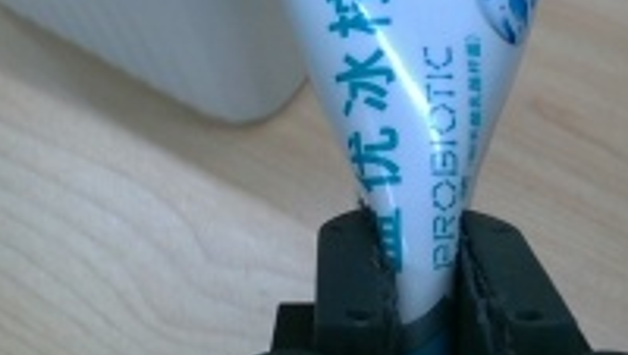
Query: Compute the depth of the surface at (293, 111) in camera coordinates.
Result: ~25.5 cm
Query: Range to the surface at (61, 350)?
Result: ~22.4 cm
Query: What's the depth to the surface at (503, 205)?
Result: ~23.4 cm
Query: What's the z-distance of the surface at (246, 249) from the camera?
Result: ~23.3 cm
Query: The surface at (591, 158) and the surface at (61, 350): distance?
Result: ~19.3 cm
